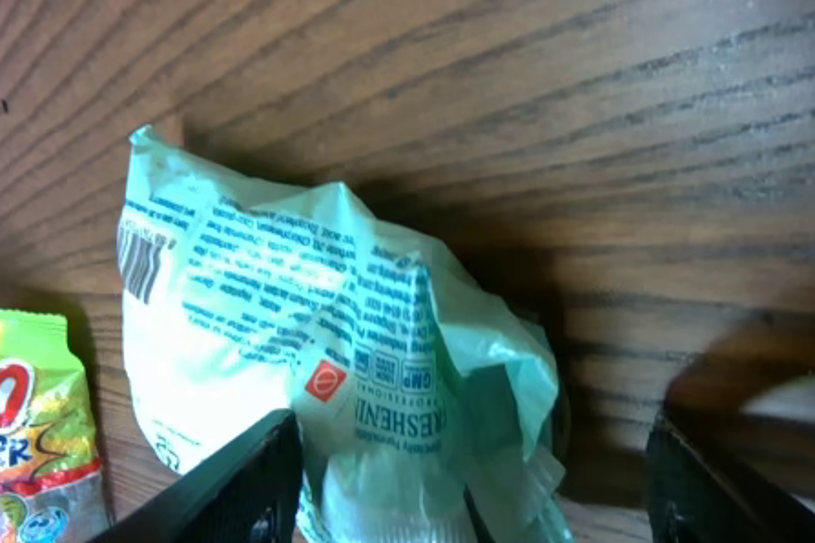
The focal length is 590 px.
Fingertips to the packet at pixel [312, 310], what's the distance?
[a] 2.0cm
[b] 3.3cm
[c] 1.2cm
[b] 3.3cm
